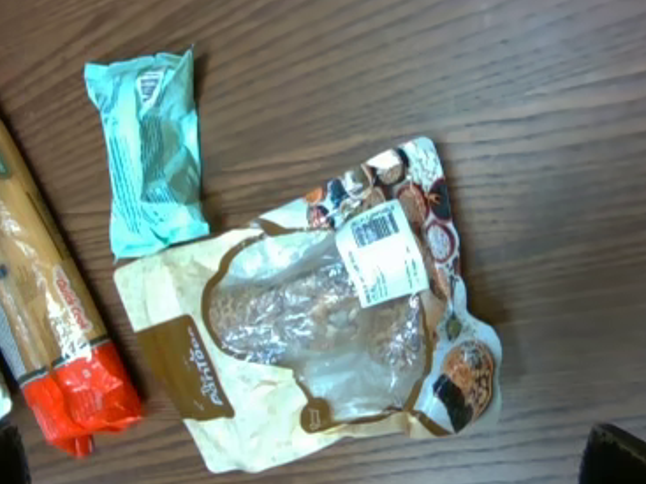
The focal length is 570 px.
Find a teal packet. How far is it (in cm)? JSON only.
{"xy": [139, 88], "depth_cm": 33.2}
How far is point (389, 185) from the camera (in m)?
0.298
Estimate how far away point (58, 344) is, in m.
0.387
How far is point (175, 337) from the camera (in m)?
0.362
